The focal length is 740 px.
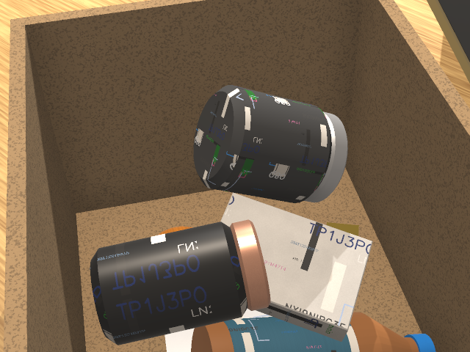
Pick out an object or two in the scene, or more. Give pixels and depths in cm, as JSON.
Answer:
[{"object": "jar", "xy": [178, 281], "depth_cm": 44.9}]

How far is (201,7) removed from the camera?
0.597m

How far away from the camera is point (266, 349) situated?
0.502 m

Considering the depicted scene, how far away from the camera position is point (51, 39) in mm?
589

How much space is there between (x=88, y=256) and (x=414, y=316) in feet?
0.982

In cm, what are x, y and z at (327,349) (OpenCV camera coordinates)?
(6.5, 12.1, 51.3)

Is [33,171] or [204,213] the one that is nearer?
[33,171]

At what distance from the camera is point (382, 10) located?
0.579 m

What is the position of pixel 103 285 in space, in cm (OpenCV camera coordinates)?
(-8.0, 6.7, 44.8)

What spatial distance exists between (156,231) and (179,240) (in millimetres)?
246

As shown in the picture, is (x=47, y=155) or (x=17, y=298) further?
(x=47, y=155)

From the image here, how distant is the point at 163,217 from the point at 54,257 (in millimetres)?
208

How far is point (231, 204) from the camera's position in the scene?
0.549 meters

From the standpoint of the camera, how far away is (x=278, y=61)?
650 mm

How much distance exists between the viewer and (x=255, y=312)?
62.2 cm

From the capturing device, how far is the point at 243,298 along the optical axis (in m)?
0.460

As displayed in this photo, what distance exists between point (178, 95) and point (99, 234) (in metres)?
0.159

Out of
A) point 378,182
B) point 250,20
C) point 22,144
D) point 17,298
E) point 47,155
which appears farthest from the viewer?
point 378,182
